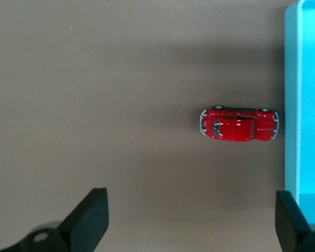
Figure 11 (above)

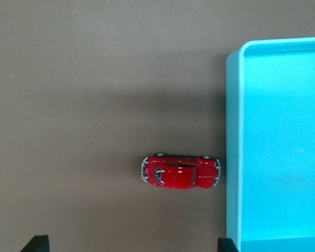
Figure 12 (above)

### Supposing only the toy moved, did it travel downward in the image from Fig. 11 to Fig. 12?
Yes.

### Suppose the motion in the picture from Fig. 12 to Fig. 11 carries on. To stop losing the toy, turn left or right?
Right.

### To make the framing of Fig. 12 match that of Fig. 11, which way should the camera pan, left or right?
Left.

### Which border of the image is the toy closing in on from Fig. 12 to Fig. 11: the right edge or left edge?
Right edge.

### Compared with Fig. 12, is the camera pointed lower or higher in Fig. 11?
Lower.

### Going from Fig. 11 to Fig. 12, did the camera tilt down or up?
Up.

